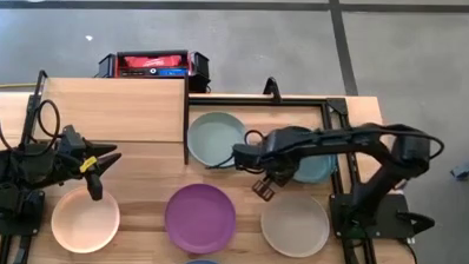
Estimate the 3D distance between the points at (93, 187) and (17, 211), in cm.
28.8
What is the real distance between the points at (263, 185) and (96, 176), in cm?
43.9
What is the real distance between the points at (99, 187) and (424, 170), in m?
0.613
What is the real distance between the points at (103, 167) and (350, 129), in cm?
51.5
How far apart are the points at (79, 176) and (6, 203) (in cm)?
22.9
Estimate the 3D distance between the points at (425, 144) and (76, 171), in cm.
67.5
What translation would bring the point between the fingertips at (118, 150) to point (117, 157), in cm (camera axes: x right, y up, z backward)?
-0.1, -1.6, 1.3
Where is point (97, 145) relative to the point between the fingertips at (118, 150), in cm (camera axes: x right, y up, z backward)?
-4.4, 1.0, 1.9
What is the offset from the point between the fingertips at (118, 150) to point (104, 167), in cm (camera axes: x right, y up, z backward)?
-2.8, -4.0, 2.2
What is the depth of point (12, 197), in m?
0.910
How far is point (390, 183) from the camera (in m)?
0.785
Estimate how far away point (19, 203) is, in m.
0.927
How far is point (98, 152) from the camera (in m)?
0.846
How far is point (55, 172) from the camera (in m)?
0.766
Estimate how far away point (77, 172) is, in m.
0.790
